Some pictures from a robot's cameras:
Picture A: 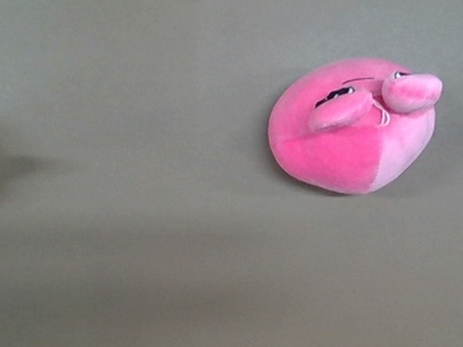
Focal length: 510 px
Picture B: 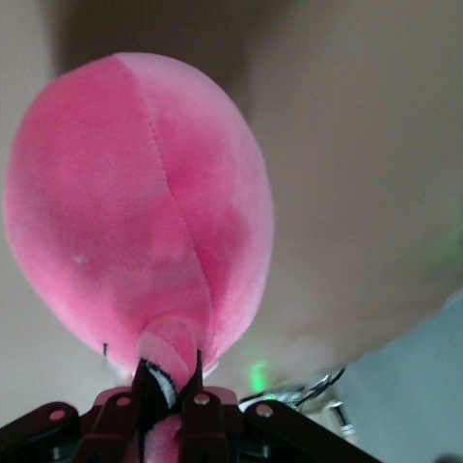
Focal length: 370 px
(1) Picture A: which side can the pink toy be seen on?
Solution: right
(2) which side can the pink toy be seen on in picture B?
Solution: left
